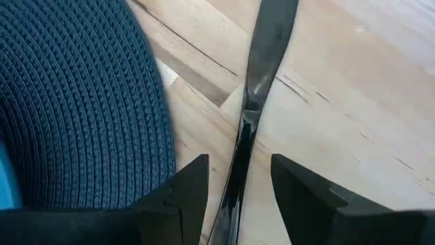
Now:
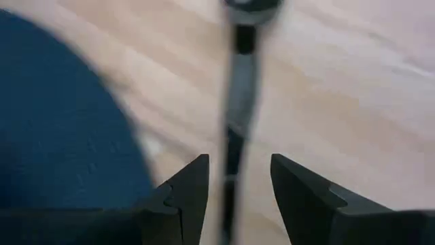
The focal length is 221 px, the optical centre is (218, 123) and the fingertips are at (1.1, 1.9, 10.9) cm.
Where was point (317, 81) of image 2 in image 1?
[360, 22]
